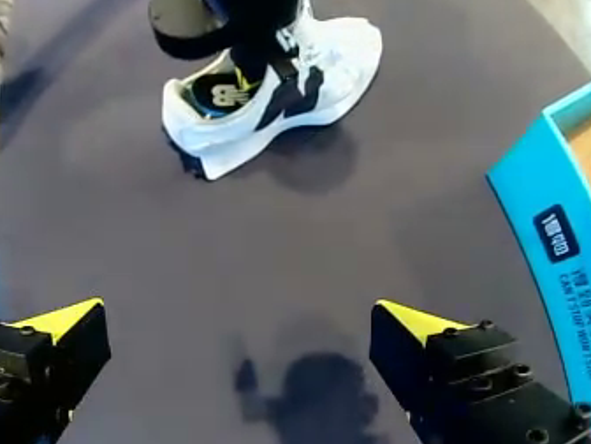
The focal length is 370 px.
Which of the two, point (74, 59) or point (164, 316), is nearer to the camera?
point (164, 316)

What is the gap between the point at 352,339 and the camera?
14.52 inches

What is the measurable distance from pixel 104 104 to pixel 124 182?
0.135 meters

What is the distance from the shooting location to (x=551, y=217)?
316 millimetres

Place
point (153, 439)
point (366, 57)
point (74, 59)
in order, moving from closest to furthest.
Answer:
point (153, 439), point (366, 57), point (74, 59)

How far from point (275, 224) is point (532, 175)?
284 millimetres

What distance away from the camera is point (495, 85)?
0.448 meters

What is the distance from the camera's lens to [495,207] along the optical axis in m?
0.401

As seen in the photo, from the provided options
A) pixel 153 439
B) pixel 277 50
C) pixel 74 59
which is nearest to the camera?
pixel 277 50

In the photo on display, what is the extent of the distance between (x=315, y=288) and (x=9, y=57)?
692 mm

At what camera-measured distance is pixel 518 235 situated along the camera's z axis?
1.269 feet

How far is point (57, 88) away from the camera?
472 mm

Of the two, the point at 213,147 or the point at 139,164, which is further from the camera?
the point at 139,164

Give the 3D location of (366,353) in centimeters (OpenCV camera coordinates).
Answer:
(7.6, 13.6, 36.4)

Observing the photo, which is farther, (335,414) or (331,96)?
(331,96)

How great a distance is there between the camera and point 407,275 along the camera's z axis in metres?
0.385

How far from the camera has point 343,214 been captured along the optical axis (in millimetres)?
406

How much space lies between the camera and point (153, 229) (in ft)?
1.330

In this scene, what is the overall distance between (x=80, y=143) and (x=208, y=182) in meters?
0.205

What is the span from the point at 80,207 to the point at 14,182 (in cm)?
13.9

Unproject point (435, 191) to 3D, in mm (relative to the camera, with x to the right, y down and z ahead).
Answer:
(163, -32, 409)

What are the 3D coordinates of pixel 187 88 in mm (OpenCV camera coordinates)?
(-108, -134, 347)

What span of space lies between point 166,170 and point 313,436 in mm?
349
